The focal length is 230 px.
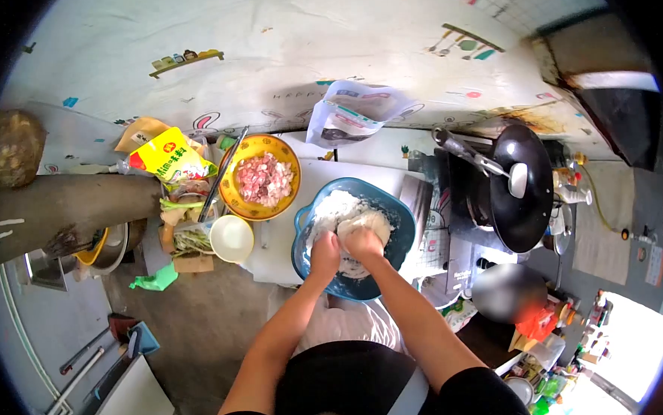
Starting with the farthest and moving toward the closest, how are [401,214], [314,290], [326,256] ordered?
[401,214] > [326,256] > [314,290]

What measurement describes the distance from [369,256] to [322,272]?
0.109 m

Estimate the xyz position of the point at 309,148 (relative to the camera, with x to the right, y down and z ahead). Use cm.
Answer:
(-5.4, -14.8, 56.3)

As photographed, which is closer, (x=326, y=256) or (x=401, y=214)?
(x=326, y=256)

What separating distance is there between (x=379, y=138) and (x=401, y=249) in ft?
0.969

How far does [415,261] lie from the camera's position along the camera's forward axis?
62.8cm

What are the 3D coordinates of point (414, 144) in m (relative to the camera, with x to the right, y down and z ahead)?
(0.229, -0.179, 0.600)

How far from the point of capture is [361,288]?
1.781 ft

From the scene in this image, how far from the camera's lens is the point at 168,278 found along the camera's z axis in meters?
0.986

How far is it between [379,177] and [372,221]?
0.113 m

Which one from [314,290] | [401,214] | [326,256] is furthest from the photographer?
[401,214]

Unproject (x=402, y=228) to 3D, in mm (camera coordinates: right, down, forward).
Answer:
(173, 50, 539)

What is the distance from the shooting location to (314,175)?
56.0 cm

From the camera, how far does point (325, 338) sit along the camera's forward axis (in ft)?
1.213

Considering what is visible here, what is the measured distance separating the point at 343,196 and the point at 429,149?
29.1 centimetres

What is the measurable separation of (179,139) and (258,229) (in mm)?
300

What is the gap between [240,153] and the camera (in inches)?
19.29

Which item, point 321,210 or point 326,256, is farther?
point 321,210

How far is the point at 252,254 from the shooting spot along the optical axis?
55.8 centimetres

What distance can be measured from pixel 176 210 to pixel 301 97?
0.357 meters

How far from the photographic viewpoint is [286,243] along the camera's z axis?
0.576 meters

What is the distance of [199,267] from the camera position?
94.8cm
